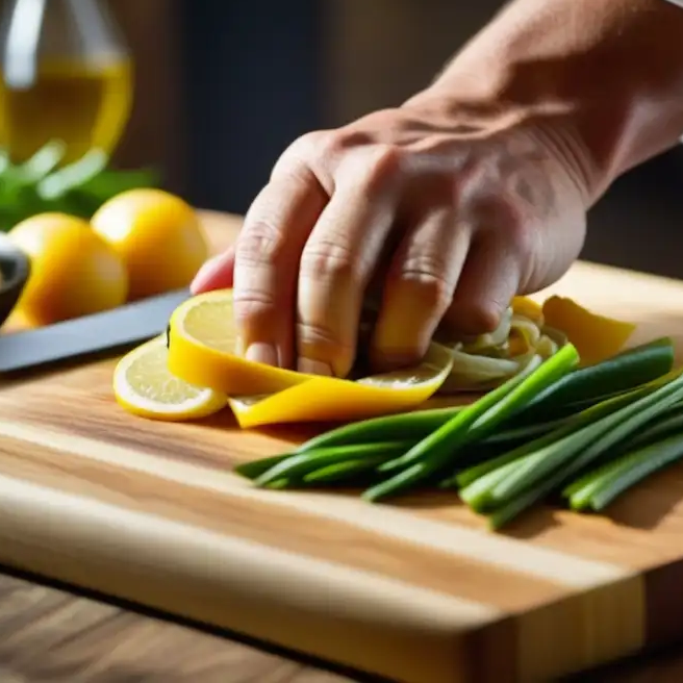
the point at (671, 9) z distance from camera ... 85.4 centimetres.
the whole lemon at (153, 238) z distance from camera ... 93.7 centimetres.
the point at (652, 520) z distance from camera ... 68.7 centimetres.
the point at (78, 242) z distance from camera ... 90.6 centimetres.
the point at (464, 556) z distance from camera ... 66.3 centimetres.
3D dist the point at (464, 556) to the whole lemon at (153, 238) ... 31.0 centimetres.
